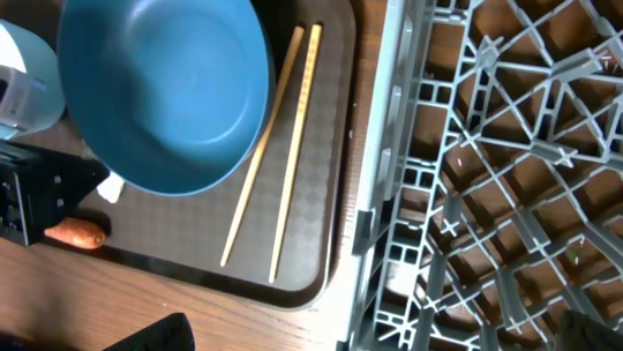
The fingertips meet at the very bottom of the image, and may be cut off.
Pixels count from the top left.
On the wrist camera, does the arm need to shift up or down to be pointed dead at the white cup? Up
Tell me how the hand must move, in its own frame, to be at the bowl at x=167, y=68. Left 18.8cm / up 4.3cm / forward 29.8cm
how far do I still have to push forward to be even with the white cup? 29.0cm
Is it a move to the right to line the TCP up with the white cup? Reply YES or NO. NO
